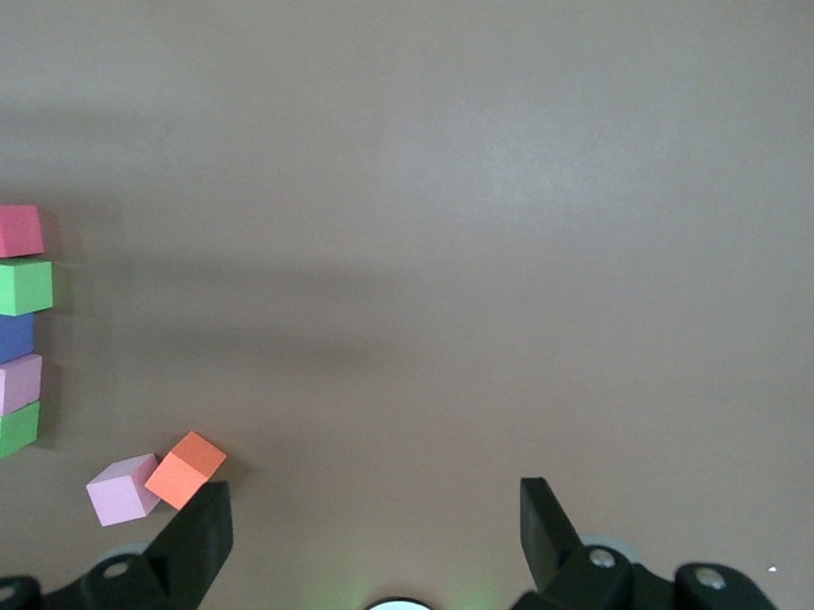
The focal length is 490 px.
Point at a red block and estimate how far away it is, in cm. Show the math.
Pixel: (19, 229)
Opposite edges: (22, 205), (22, 256)
Apparent size = 256 - 205 = 51 px
Real size ~ 6.2 cm
Depth = focal length * real size / apparent size = 490 * 6.2 / 51 = 59.6 cm
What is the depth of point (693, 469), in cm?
64.3
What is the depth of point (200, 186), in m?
0.602
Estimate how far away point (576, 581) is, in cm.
9.8
